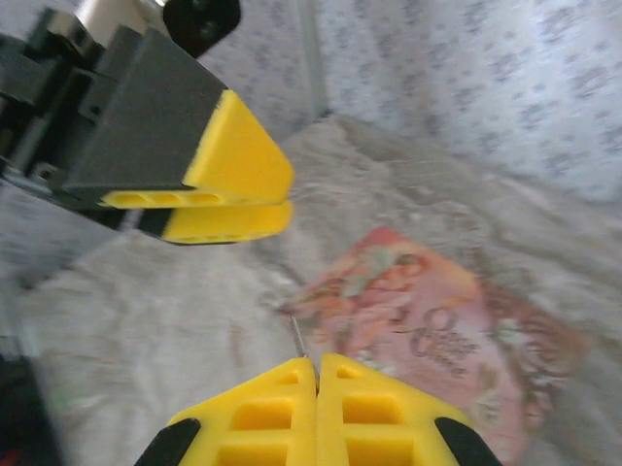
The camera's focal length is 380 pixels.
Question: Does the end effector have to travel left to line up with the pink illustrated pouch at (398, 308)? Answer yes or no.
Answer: No

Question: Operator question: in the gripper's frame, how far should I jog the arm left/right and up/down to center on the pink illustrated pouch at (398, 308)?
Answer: 8.9 cm to the right, 16.3 cm down

